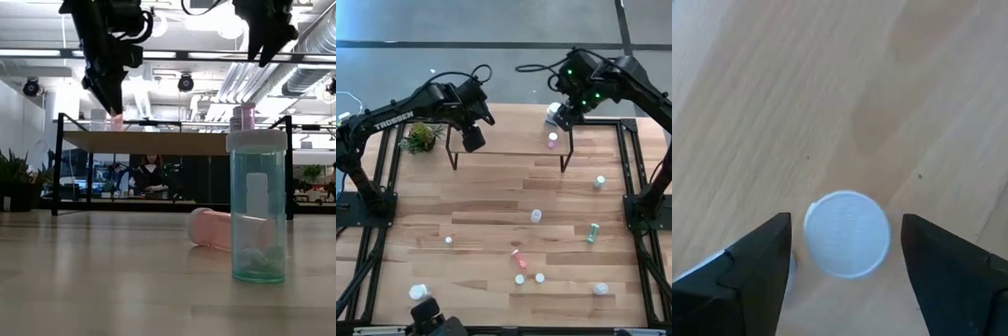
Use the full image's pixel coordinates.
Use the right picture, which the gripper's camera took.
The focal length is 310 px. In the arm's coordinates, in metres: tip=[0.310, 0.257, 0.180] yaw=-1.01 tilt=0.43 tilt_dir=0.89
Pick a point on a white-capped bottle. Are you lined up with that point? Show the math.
White-capped bottle: pixel (845, 235)
Going straight down, the gripper lands at: (853, 229)
Gap right in the image ≈ -0.001 m
Gap up in the image ≈ 0.001 m
Image right, in the arm's axes = (cos(yaw), sin(yaw)) = (cos(-1.01), sin(-1.01)) = (0.532, -0.847)
Image up, in the arm's axes = (-sin(yaw), cos(yaw)) = (0.847, 0.532)
Move = gap right × image right + gap up × image up = -0.001 × (0.532, -0.847) + 0.001 × (0.847, 0.532) = (0.000, 0.001) m
Target = tip + move = (0.310, 0.257) + (0.000, 0.001) = (0.310, 0.258) m
Distance to move = √(0.000² + 0.001²) = 0.001 m
Lined up (within 0.02 m)? 0.001 < 0.02, so yes
